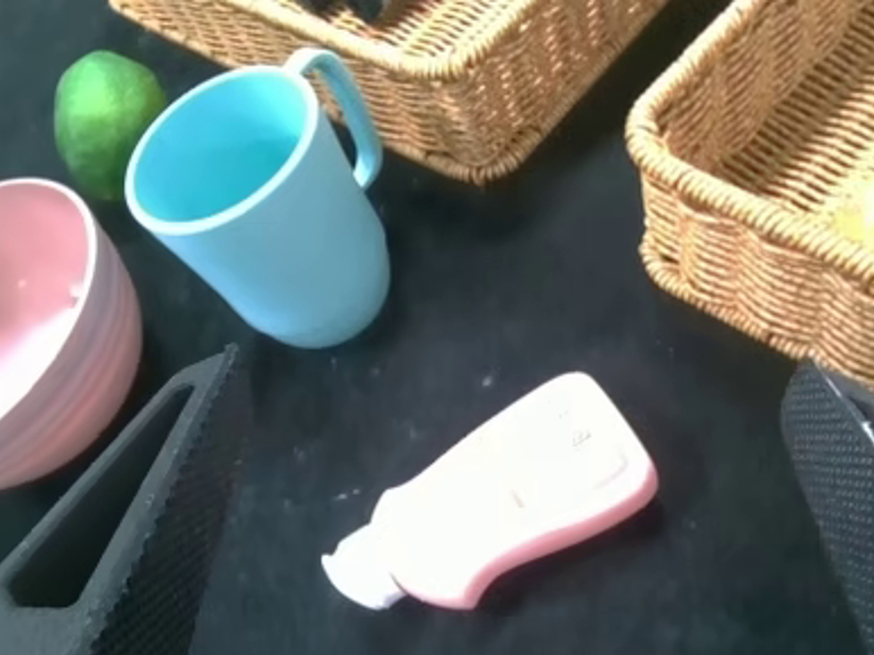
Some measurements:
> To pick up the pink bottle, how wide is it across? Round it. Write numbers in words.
five centimetres
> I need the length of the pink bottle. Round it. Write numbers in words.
eleven centimetres
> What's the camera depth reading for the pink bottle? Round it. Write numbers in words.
twenty-four centimetres
